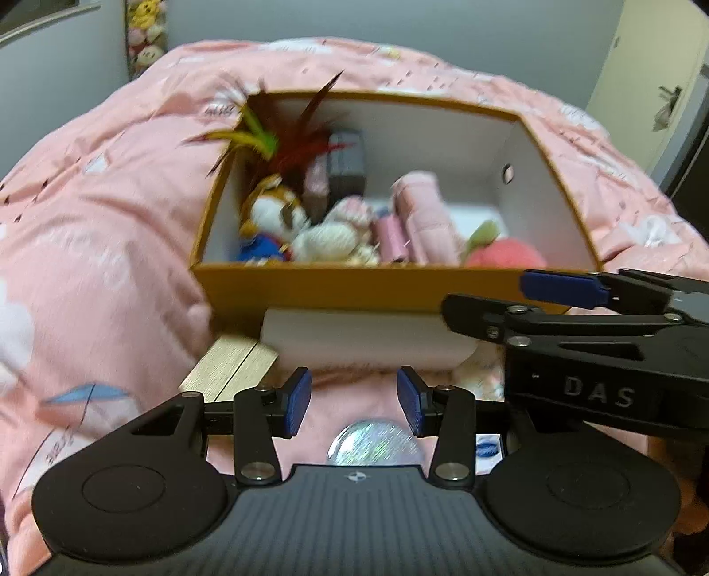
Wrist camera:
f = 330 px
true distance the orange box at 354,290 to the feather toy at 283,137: 18.0 centimetres
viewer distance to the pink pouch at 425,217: 24.9 centimetres
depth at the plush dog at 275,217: 26.0 centimetres
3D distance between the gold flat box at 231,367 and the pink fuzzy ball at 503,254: 23.3 centimetres
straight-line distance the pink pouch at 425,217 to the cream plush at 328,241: 7.8 centimetres
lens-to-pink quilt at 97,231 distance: 16.8 centimetres
